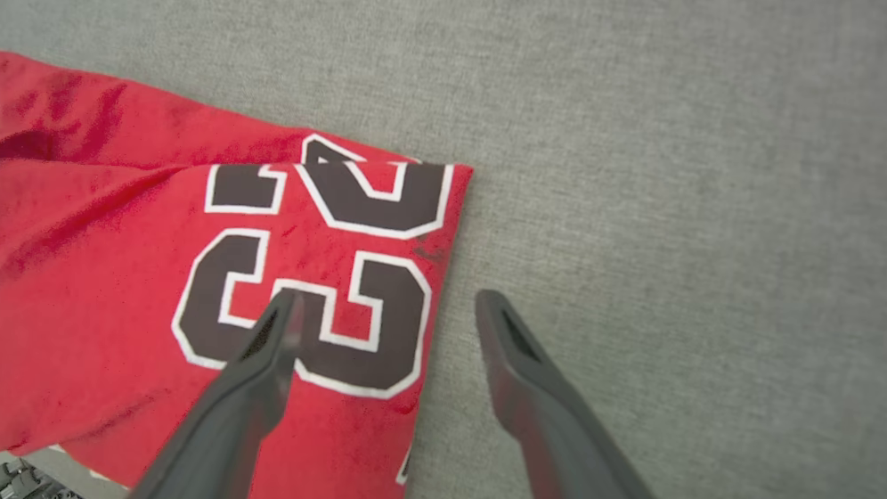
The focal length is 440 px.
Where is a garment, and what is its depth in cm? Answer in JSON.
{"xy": [108, 291], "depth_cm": 15.7}
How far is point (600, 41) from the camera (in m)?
0.15
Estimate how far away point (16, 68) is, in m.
0.17
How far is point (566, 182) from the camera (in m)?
0.15
